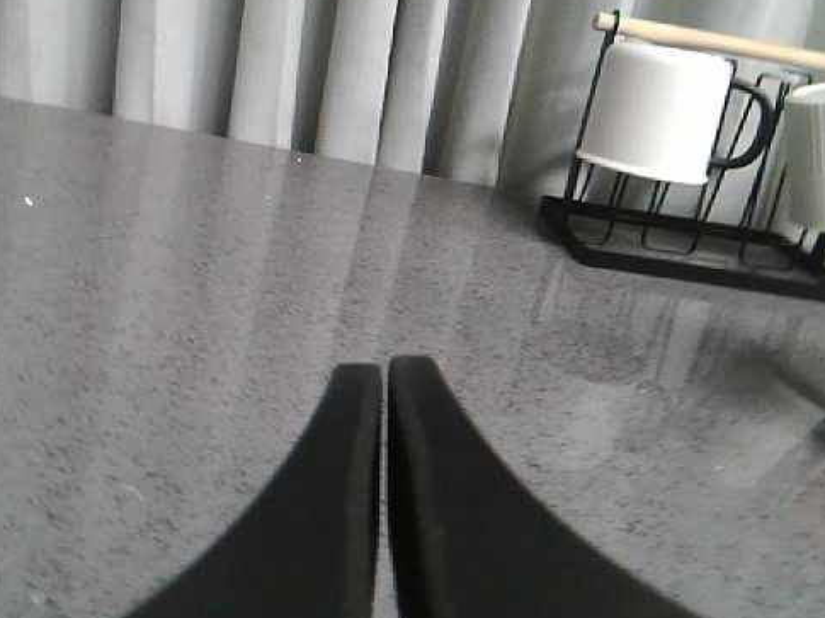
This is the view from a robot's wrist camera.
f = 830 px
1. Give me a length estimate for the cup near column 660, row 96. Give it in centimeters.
12.9 centimeters
